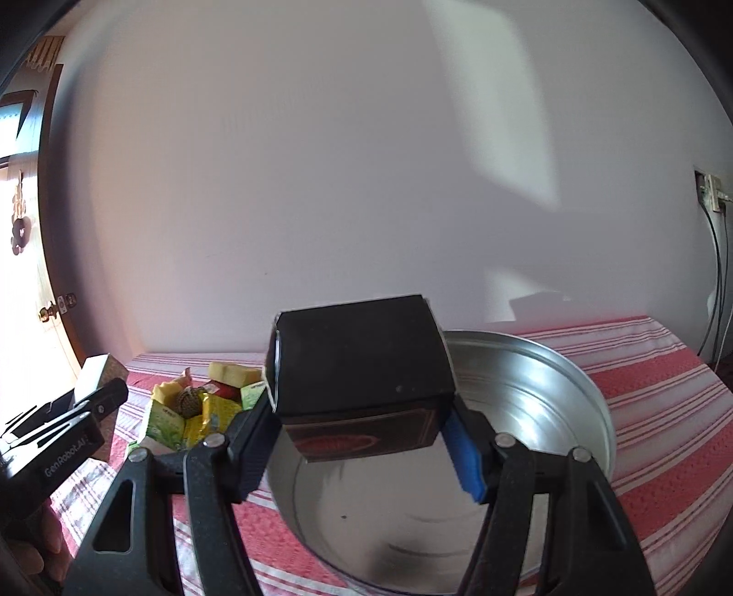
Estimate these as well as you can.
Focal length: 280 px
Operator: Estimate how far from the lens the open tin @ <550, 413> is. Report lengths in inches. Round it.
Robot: 8 inches
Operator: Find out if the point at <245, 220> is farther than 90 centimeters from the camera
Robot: No
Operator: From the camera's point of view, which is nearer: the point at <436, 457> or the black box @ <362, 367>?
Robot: The black box @ <362, 367>
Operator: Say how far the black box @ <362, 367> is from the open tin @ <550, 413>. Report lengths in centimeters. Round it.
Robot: 22 centimeters
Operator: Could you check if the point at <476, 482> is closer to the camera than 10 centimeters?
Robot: Yes
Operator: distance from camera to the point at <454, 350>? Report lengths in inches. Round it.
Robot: 12 inches
